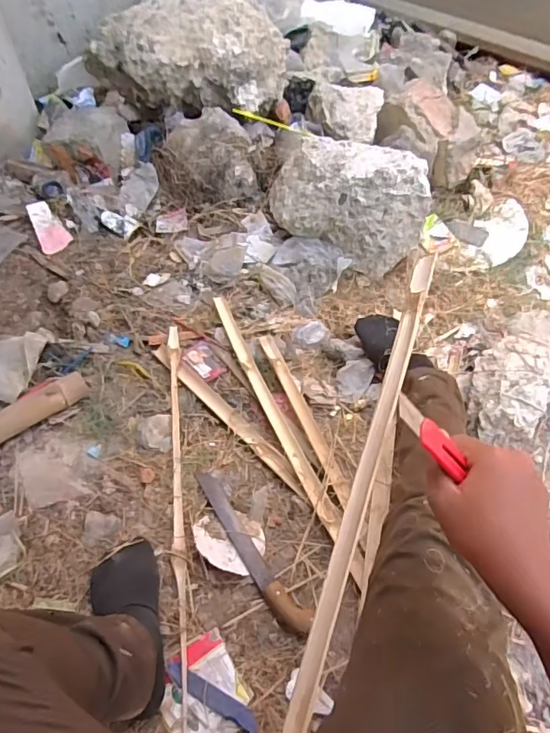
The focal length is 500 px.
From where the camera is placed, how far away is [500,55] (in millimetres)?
1662

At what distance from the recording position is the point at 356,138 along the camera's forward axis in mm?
1283

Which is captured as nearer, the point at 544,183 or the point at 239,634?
the point at 239,634

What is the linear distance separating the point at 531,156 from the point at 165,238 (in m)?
1.028

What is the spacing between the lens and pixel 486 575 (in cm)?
35.5

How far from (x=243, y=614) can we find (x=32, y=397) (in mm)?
520

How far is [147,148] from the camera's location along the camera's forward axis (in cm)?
130.9

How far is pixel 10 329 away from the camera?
3.442 ft

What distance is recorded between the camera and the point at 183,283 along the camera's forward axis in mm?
1125

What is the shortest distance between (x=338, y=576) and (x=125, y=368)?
726 millimetres

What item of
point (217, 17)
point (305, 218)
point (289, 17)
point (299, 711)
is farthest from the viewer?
point (289, 17)

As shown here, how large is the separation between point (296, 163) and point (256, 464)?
2.263 feet

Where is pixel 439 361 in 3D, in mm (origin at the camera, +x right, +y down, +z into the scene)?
(341, -7, 1028)

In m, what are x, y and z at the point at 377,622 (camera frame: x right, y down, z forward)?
(0.109, 0.273, 0.503)

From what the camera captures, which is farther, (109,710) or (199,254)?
(199,254)

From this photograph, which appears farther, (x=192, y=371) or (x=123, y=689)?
(x=192, y=371)

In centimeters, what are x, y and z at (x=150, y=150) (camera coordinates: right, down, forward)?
(-30.6, -52.2, 129.4)

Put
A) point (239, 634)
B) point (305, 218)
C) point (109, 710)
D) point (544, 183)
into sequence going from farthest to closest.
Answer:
point (544, 183), point (305, 218), point (239, 634), point (109, 710)

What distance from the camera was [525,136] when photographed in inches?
57.74

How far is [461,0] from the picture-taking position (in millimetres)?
1700

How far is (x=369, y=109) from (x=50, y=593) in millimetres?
1249

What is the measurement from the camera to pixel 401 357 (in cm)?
43.2

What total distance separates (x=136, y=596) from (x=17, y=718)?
1.399 ft
